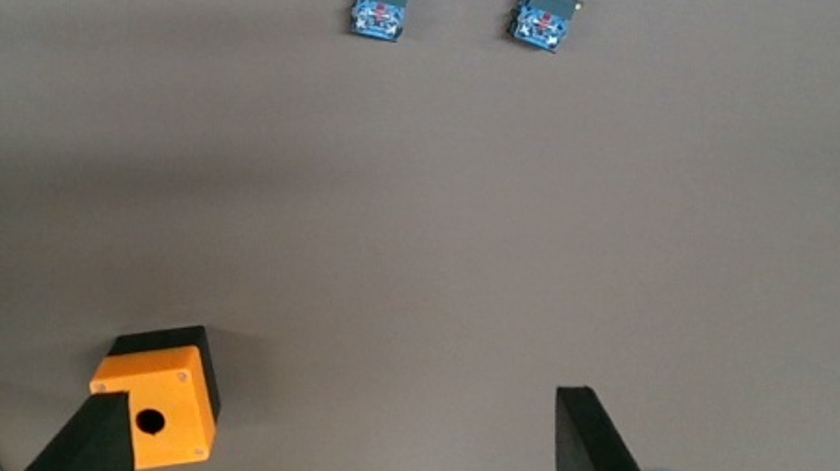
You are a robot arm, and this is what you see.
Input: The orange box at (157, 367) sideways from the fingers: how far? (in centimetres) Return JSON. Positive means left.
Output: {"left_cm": 15.4}
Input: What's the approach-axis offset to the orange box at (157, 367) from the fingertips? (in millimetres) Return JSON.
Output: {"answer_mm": 337}
